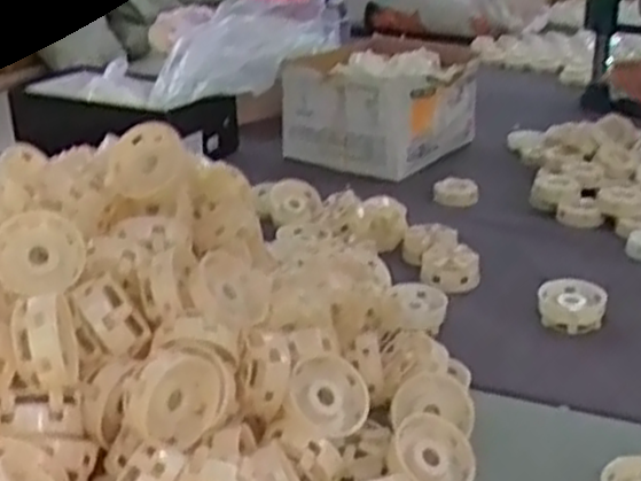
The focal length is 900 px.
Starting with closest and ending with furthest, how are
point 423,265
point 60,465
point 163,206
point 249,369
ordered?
point 60,465, point 249,369, point 163,206, point 423,265

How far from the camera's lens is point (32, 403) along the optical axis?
0.609m

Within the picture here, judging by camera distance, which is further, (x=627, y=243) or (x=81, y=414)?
(x=627, y=243)

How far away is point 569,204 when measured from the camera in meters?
1.155

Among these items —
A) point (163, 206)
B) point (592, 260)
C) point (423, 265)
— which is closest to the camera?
point (163, 206)

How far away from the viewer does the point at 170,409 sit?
620 mm

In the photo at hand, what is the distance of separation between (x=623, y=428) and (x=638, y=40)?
100.6 cm

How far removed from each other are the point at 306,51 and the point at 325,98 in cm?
20.1

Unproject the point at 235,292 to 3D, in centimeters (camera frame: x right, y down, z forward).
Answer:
(-6.8, 4.1, 71.7)

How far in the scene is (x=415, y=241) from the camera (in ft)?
3.512

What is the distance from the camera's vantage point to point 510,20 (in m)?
2.110

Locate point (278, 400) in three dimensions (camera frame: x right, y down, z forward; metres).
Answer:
(-0.032, 0.119, 0.673)

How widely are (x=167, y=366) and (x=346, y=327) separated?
226 mm

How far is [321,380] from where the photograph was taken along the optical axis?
2.285 feet

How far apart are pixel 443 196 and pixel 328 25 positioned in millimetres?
484

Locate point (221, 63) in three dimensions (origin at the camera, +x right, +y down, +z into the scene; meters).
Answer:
(-0.149, -0.267, 1.362)

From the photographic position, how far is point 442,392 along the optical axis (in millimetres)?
725

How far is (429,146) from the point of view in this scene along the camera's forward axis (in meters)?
1.321

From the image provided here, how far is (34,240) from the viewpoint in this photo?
0.689 metres

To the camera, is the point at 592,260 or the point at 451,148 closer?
the point at 592,260

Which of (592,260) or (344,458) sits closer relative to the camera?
(344,458)

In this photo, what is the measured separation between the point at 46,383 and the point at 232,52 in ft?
2.817

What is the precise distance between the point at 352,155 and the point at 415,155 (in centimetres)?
9.7
